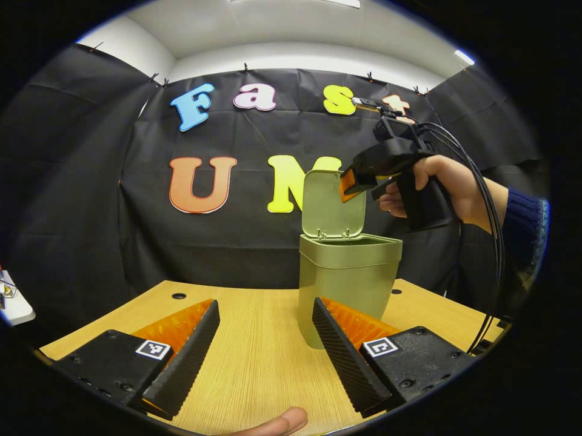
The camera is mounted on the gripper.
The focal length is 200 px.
Of the point at [239, 79] and the light wooden tabletop at [257, 351], the one farther from the camera is the point at [239, 79].
The point at [197, 297] sits 0.525 meters from the camera.
Of the point at [253, 186] and the point at [233, 340], the one with the larger depth is the point at [253, 186].
Of the two, the point at [421, 304] and the point at [293, 343], the farther is the point at [421, 304].
The estimated depth of the point at [157, 114] from the camera is 0.655 meters.
